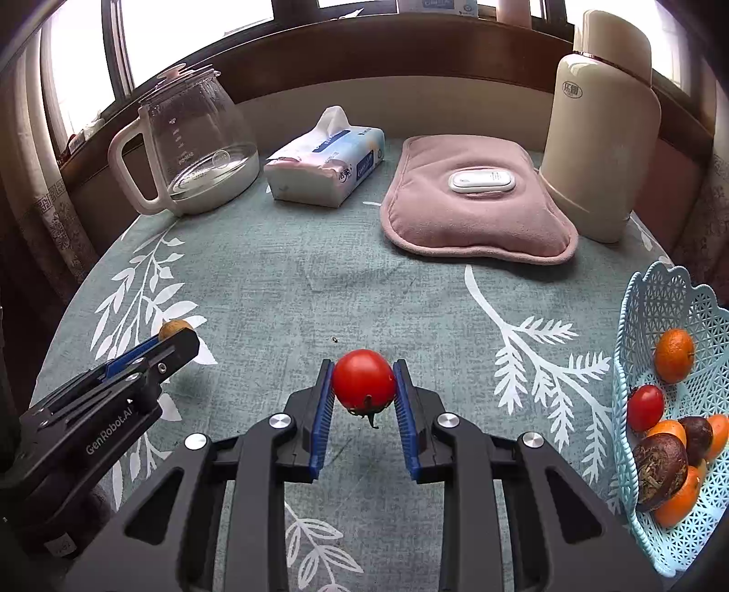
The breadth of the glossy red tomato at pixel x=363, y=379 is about 2.4 centimetres.
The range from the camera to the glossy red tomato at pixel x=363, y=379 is 9.9 centimetres.
